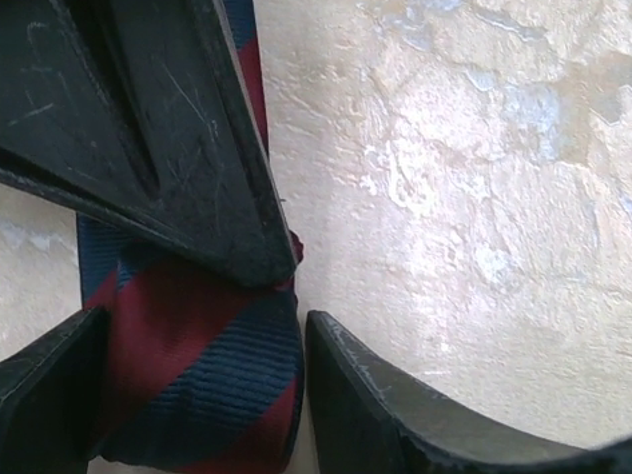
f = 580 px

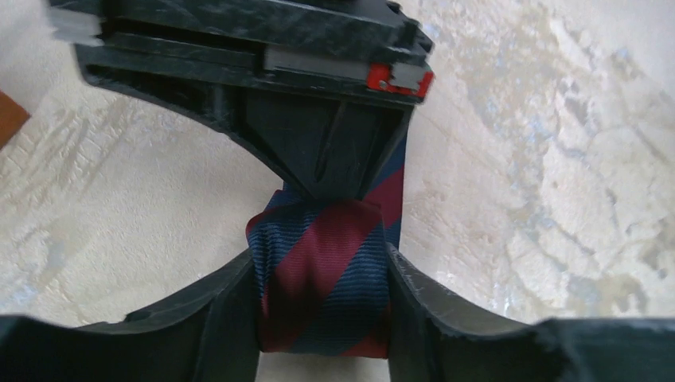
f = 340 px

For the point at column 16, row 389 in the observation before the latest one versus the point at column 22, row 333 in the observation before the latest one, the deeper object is the point at column 22, row 333 in the observation before the latest one.
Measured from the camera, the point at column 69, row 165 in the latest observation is 18.0 cm away.
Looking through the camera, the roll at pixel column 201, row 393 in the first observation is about 11.9 cm away.
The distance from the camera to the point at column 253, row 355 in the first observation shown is 12.2 cm.
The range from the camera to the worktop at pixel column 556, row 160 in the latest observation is 21.6 cm.
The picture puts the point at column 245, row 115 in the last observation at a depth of 12.0 cm.
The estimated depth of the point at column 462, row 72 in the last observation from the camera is 23.4 cm.
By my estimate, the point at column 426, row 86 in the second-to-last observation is 17.3 cm from the camera.
